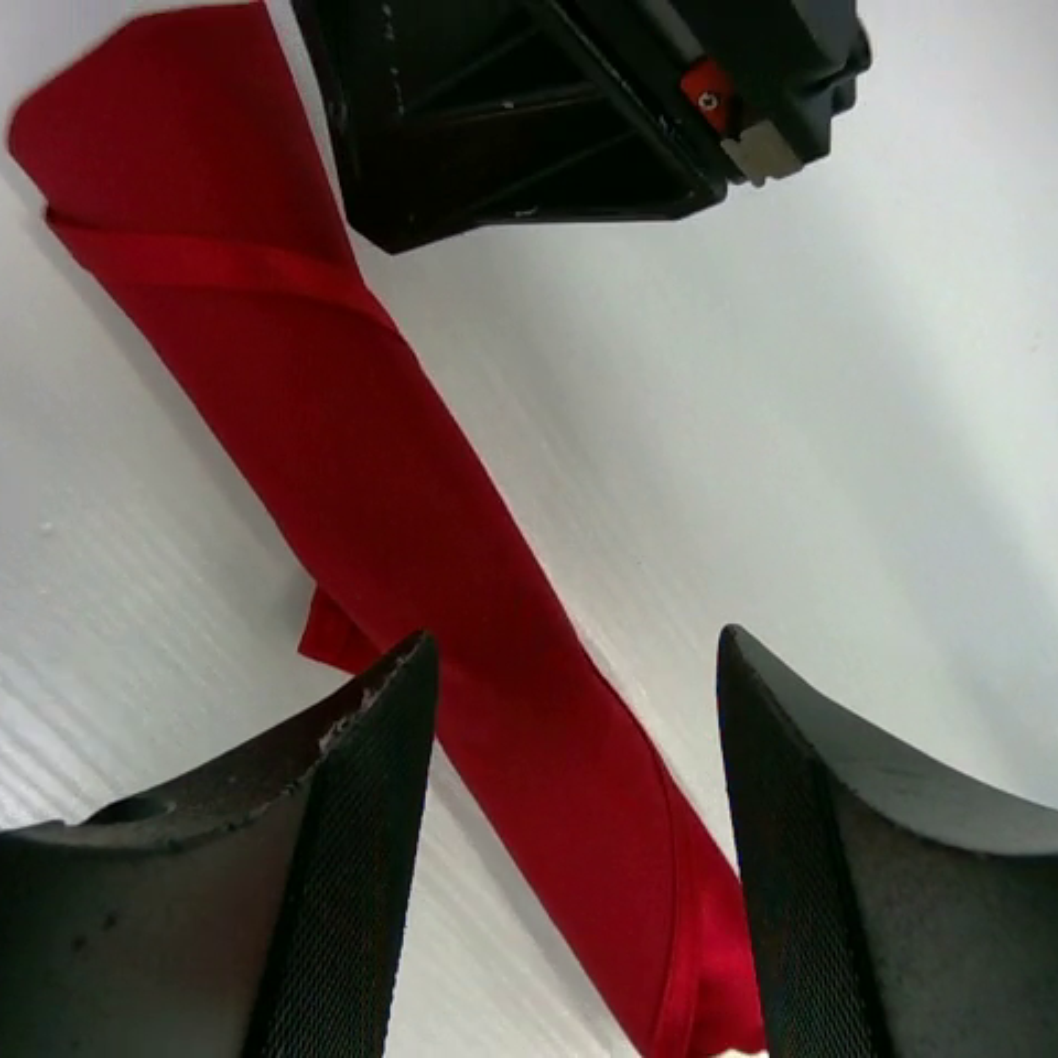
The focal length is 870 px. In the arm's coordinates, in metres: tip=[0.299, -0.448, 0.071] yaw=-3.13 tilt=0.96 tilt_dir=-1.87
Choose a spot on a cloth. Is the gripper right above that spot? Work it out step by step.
Cloth: pixel (166, 148)
Spot straight below the gripper: (483, 618)
Error right in the picture ≈ -0.065 m
Error up in the picture ≈ 0.091 m
Picture right, in the arm's axes = (cos(yaw), sin(yaw)) = (cos(-3.13), sin(-3.13)) = (-1.000, -0.012)
Picture up, in the arm's axes = (-sin(yaw), cos(yaw)) = (0.012, -1.000)
Move = error right * picture right + error up * picture up = -0.065 * (-1.000, -0.012) + 0.091 * (0.012, -1.000) = (0.066, -0.090) m
Target = tip + move = (0.299, -0.448) + (0.066, -0.090) = (0.365, -0.538) m
Distance to move = sqrt(0.066^2 + (-0.090)^2) = 0.112 m
Lined up (within 0.02 m)? 0.112 >= 0.02, so no
